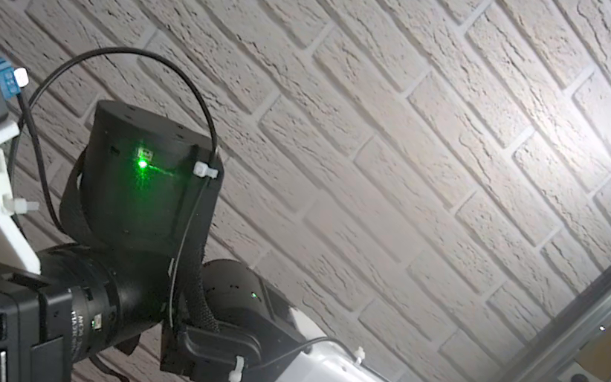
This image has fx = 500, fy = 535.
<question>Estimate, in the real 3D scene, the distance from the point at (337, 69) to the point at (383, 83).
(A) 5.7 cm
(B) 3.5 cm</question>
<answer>(A) 5.7 cm</answer>
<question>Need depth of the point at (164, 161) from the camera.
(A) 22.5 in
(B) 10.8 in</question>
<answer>(B) 10.8 in</answer>
